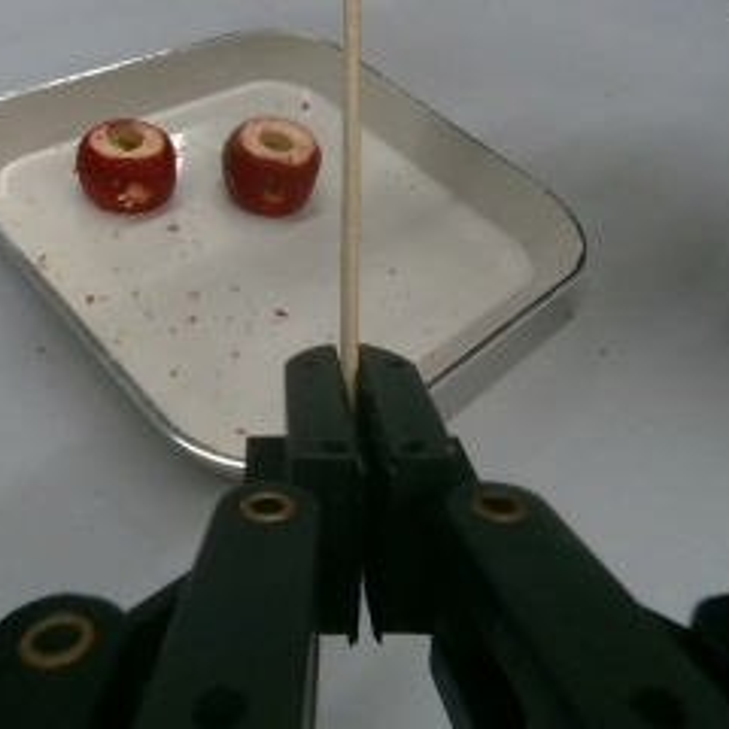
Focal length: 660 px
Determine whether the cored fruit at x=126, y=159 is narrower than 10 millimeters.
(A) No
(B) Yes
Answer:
A
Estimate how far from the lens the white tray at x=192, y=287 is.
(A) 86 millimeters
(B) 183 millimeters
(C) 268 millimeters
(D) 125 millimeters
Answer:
B
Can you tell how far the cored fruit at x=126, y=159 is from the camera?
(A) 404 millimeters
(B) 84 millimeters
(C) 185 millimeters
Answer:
C
